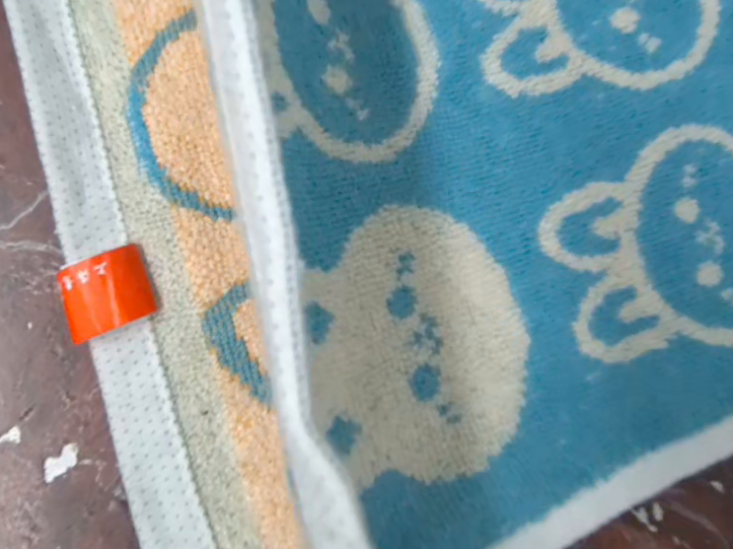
Give your best guess for how wide the orange tag is. Give it in m.
In reality, the orange tag is 0.019 m wide.

Give the depth of the orange tag relative to the camera. Give it in m.
The estimated depth of the orange tag from the camera is 0.145 m.

